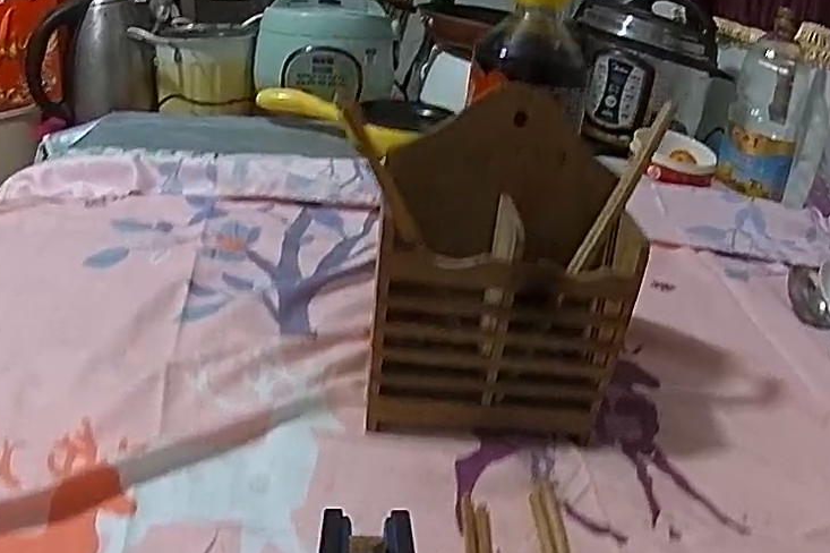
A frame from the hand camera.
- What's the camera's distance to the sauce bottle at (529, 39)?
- Around 14.8 inches.
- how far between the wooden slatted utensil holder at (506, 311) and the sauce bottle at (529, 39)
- Close to 6.5 inches.
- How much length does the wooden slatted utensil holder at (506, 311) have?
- I'd put the wooden slatted utensil holder at (506, 311) at 8.0 inches.
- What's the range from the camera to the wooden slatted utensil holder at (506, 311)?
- Around 14.8 inches.
